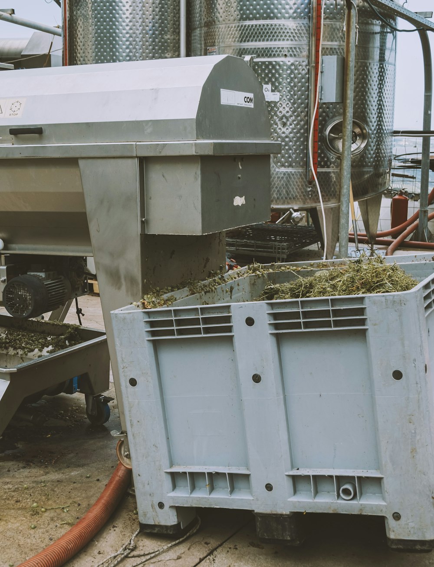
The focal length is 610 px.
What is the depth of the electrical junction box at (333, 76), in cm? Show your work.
Edge pixels: (333, 55), (331, 103)
Physical size ≈ 29.5 cm
Apparent size = √((333 - 331)² + (103 - 55)²) = 48 px
Distance = focal length · physical size / apparent size = 610 · 29.5 / 48 = 374.9 cm
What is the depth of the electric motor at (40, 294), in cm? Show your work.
Edge pixels: (2, 296), (70, 296)
Physical size ≈ 26.1 cm
Apparent size = 70 - 2 = 68 px
Distance = focal length · physical size / apparent size = 610 · 26.1 / 68 = 234.1 cm
